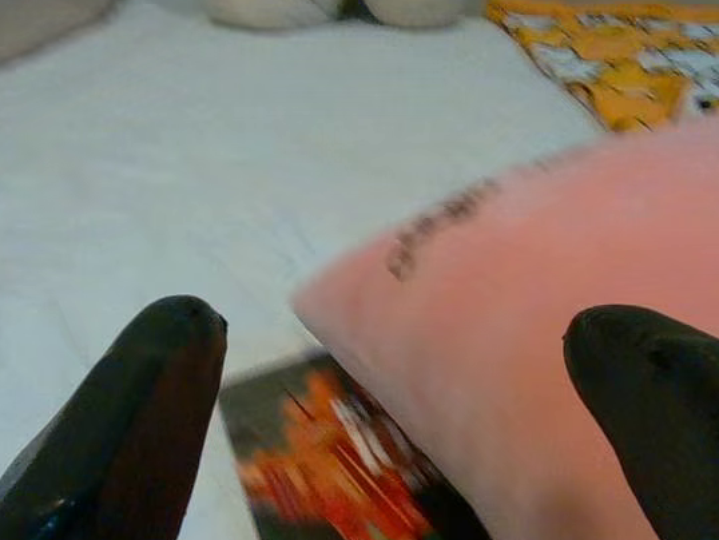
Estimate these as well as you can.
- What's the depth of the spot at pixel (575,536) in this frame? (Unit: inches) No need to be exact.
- 6 in
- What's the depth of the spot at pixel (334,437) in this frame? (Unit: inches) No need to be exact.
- 10 in
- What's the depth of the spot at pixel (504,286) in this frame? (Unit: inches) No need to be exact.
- 7 in
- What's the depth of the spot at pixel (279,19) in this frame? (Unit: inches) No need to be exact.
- 37 in
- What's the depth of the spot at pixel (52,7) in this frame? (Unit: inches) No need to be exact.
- 36 in
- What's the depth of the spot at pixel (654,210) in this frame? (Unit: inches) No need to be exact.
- 7 in
